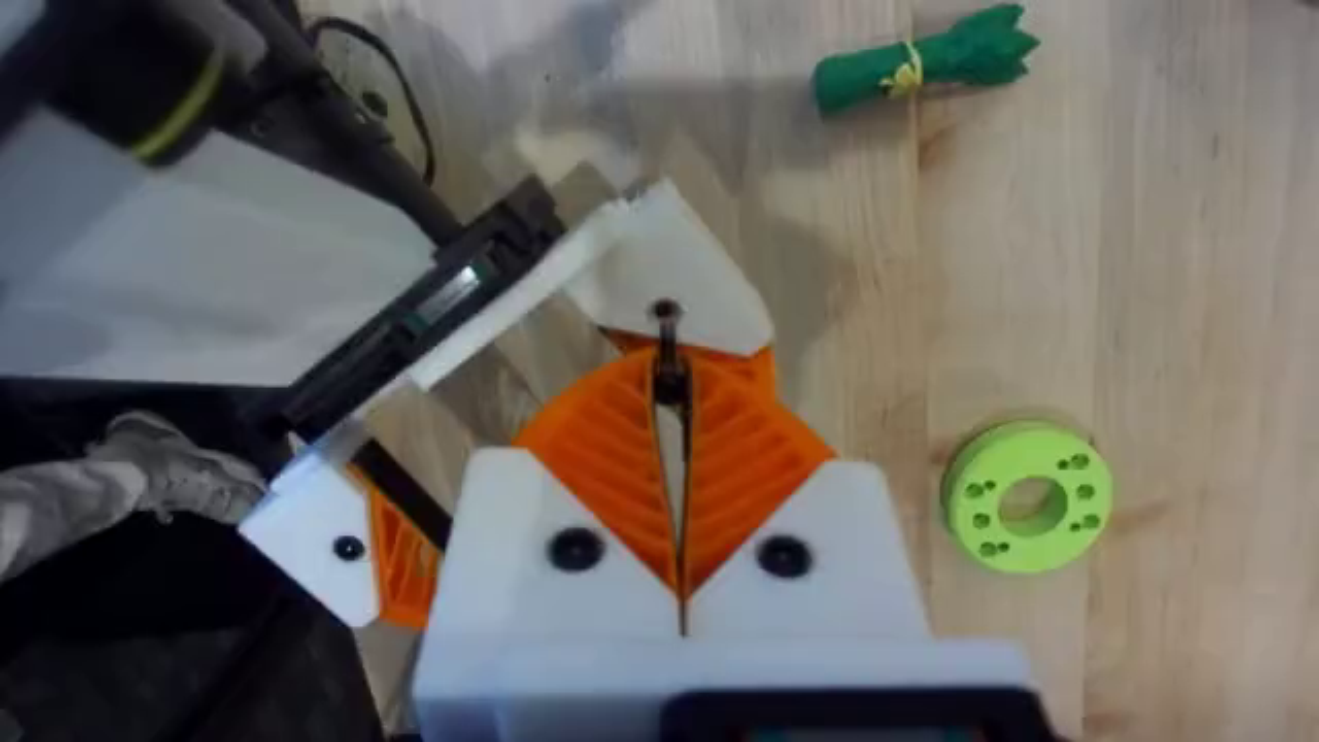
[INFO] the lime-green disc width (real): 0.091 meters.
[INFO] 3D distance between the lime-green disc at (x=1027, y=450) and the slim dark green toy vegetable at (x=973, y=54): 0.205 meters.
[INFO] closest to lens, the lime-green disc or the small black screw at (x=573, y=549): The small black screw.
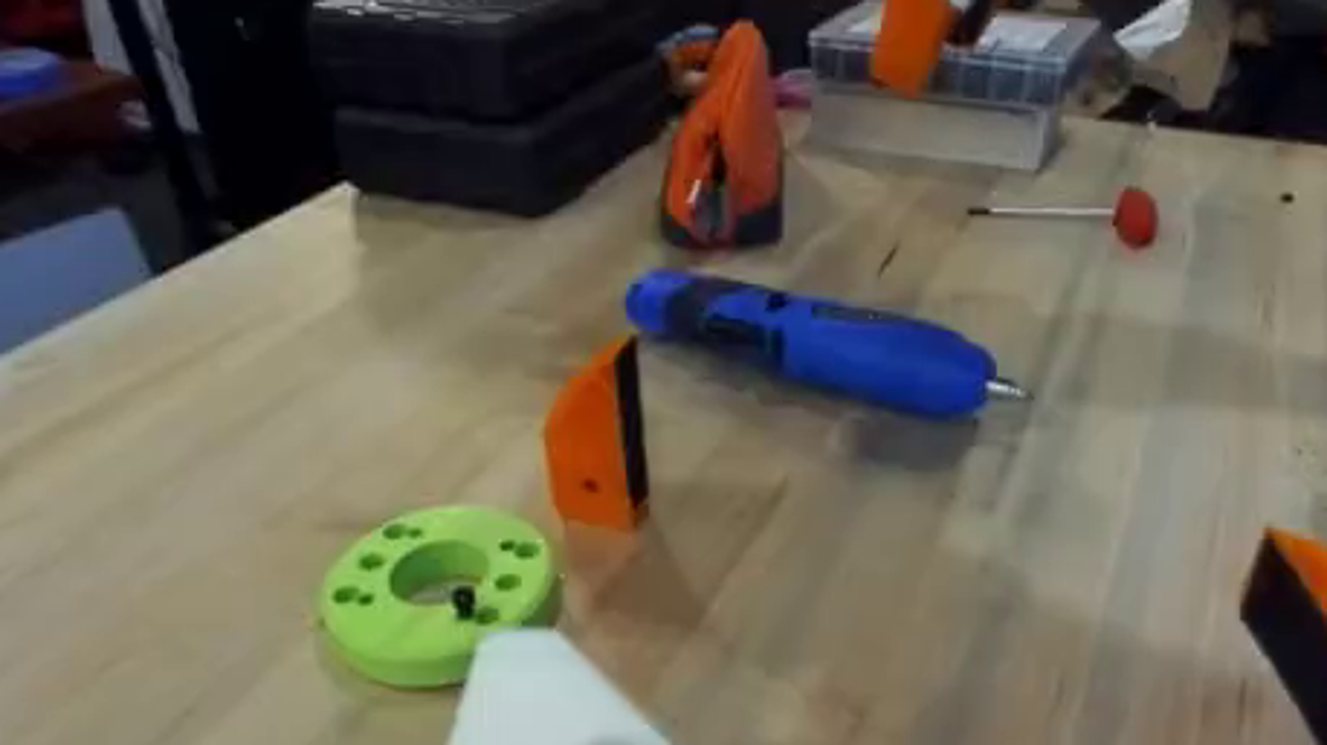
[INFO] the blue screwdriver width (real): 0.041 meters.
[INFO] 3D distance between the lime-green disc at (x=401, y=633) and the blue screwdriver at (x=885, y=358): 0.258 meters.
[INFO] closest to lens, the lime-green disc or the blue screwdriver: The lime-green disc.
